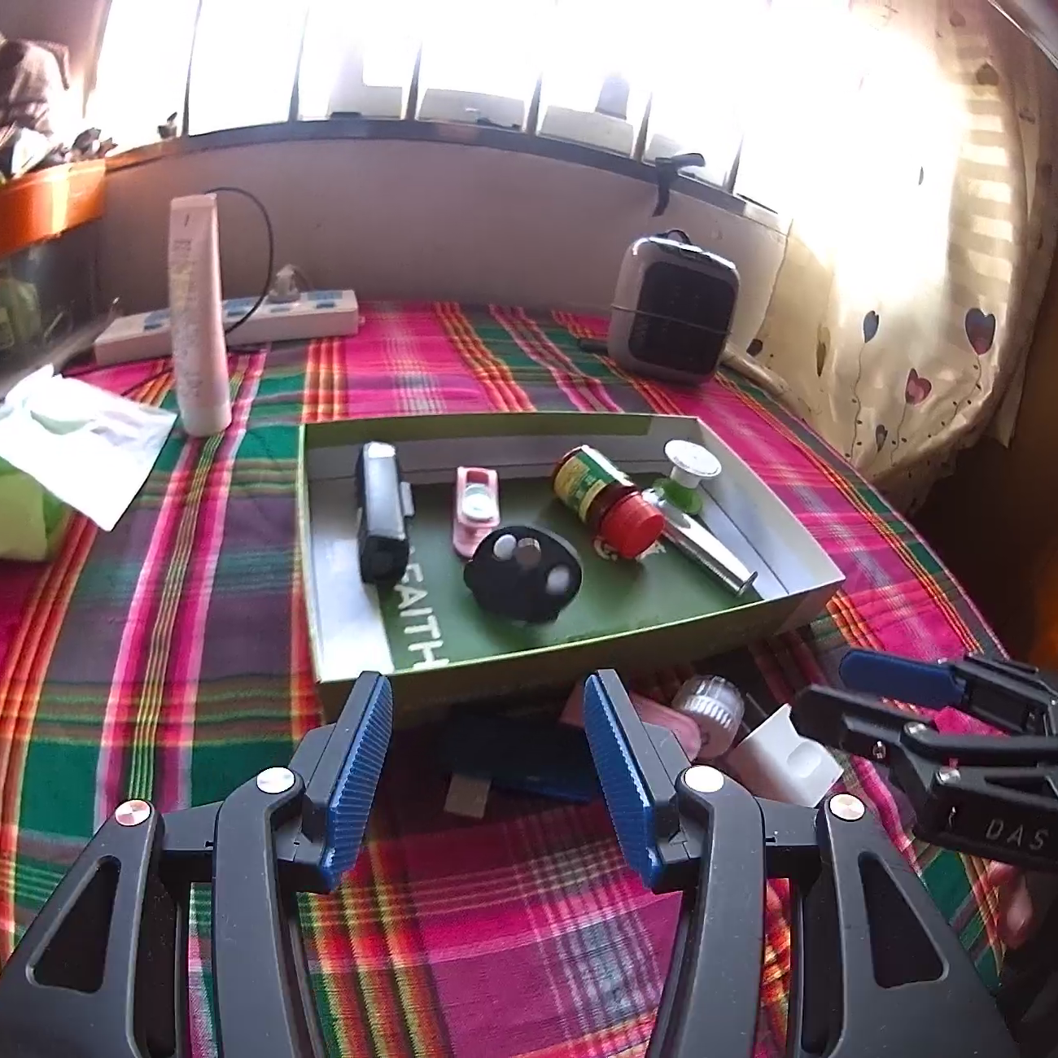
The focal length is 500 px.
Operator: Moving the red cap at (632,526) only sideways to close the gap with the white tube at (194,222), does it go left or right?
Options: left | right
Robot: left
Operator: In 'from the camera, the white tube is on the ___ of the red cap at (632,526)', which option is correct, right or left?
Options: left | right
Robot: left
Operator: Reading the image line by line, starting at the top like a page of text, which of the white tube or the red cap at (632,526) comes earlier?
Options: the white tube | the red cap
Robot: the white tube
